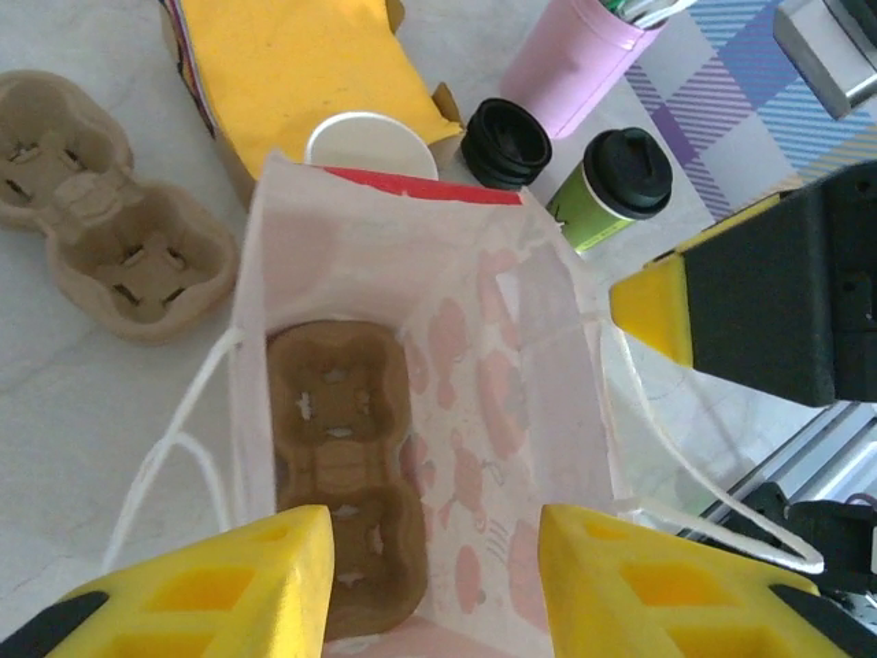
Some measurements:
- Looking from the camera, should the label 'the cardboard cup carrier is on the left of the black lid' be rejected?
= no
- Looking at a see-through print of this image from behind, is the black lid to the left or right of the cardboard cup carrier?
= left
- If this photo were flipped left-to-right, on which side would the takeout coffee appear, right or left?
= left
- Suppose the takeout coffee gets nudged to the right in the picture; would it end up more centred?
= no
